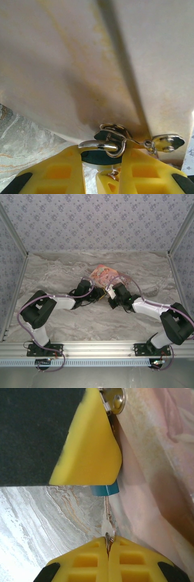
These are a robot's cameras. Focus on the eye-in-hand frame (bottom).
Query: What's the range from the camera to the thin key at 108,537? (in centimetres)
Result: 8.7
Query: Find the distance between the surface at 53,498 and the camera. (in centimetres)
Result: 15.8
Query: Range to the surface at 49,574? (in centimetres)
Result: 5.9
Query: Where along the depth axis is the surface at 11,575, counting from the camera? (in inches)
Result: 5.6
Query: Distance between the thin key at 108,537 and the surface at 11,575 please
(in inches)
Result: 4.3
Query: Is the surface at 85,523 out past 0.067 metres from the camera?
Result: Yes.
